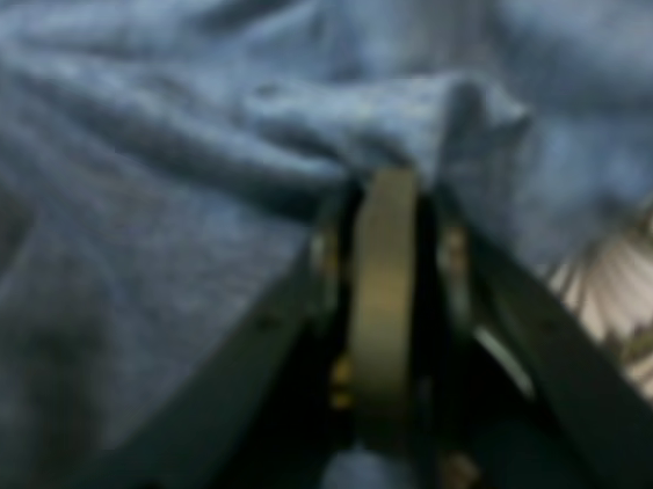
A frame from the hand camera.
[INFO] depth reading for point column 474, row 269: 9.0 centimeters
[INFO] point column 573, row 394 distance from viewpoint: 6.7 centimeters
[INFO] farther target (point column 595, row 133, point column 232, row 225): point column 232, row 225
